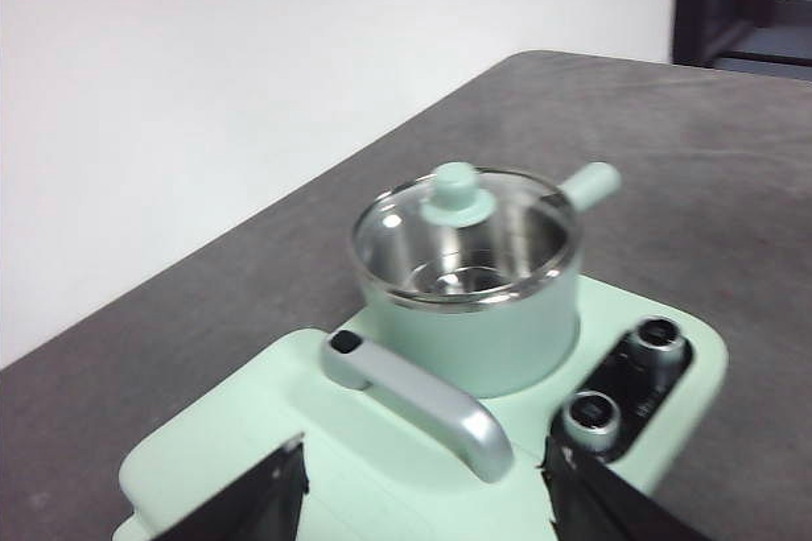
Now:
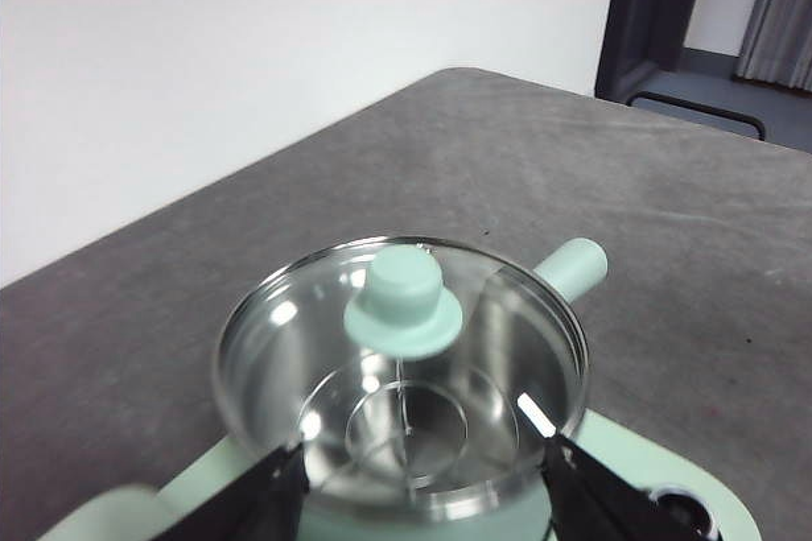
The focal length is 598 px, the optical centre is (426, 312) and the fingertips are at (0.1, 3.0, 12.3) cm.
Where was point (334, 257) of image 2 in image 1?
[419, 186]
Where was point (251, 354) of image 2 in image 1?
[374, 238]
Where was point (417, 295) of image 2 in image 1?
[462, 187]
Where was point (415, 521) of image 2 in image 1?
[469, 305]
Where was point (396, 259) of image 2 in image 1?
[450, 170]
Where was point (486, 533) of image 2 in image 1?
[514, 320]
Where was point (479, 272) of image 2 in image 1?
[511, 185]
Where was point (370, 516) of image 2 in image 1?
[444, 305]
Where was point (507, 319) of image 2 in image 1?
[526, 212]
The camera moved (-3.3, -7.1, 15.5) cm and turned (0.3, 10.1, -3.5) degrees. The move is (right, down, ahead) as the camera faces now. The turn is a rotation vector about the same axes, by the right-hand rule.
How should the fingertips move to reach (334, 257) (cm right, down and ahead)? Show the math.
Same point in image 1: (419, 186)
Lens distortion: small
Without the rotation = (419, 186) rotated by (-0.3, -10.1, 3.5) degrees = (320, 184)
Disparity in y = 184 - 257 = -73 px
Pixels from centre = 184 - 312 = -128 px
Depth = (focal length * move down - pixels from centre * move ahead) / disparity = (598 * (-7.1) - (-128) * 15.5) / (-73) = (-4245.8 - (-1984)) / (-73) = -2261.8 / (-73) = 31.0 cm
Right of the camera = (x - centre x) * depth / focal length = (334 - 426) * 31.0 / 598 = -4.8 cm
Down from the camera = (y - centre y) * depth / focal length = (257 - 312) * 31.0 / 598 = -2.9 cm
Offset = (right, down, depth) - fingertips = (-4.8, -2.9, 31.0) - (0.1, 3.0, 12.3) = (-4.9, -5.9, 18.7) cm
Between the fingers? no
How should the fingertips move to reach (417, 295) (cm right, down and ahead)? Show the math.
Same point in image 1: (462, 187)
Lens distortion: small
Without the rotation = (462, 187) rotated by (-0.3, -10.1, 3.5) degrees = (364, 189)
Disparity in y = 189 - 295 = -106 px
Pixels from centre = 189 - 312 = -123 px
Depth = (focal length * move down - pixels from centre * move ahead) / disparity = (598 * (-7.1) - (-123) * 15.5) / (-106) = (-4245.8 - (-1906.5)) / (-106) = -2339.3 / (-106) = 22.1 cm
Right of the camera = (x - centre x) * depth / focal length = (417 - 426) * 22.1 / 598 = -0.3 cm
Down from the camera = (y - centre y) * depth / focal length = (295 - 312) * 22.1 / 598 = -0.6 cm
Offset = (right, down, depth) - fingertips = (-0.3, -0.6, 22.1) - (0.1, 3.0, 12.3) = (-0.4, -3.6, 9.8) cm
Between the fingers? no
